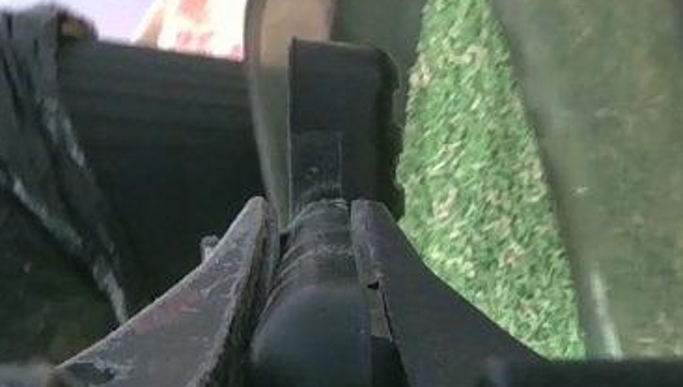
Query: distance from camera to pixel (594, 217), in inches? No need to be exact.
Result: 7
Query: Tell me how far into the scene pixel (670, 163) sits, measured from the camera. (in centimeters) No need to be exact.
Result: 18
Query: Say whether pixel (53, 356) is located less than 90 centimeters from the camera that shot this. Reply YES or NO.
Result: YES
